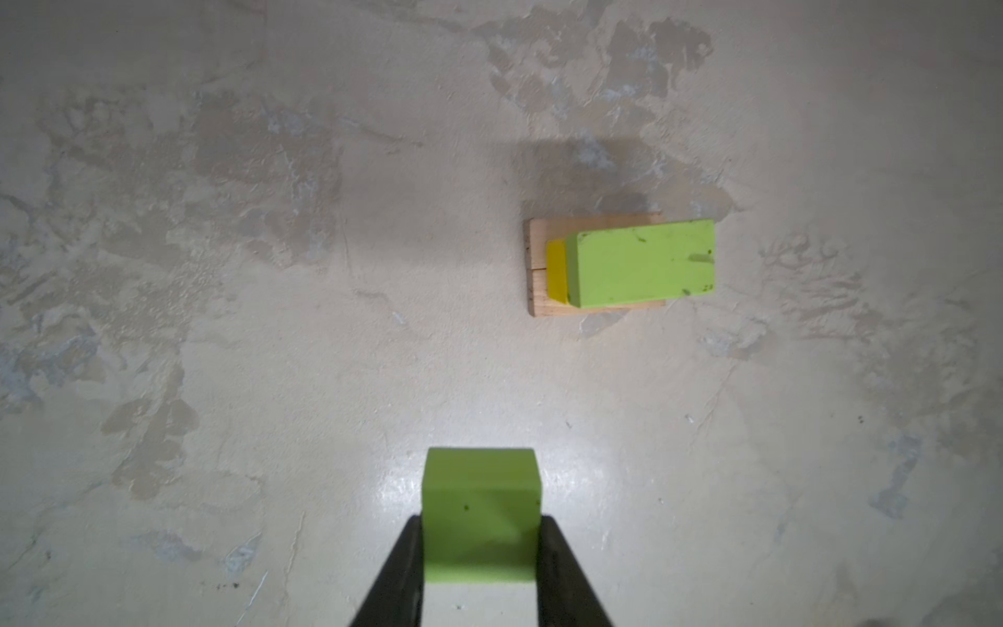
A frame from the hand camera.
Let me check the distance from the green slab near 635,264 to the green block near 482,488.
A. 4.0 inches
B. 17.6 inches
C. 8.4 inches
A
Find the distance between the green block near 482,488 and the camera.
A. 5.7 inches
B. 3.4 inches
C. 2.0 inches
B
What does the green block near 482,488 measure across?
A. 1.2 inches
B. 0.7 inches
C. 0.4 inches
A
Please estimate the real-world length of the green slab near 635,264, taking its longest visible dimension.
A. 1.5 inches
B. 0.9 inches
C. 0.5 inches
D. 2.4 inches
D
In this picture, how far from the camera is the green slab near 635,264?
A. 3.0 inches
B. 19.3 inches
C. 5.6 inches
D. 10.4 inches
C
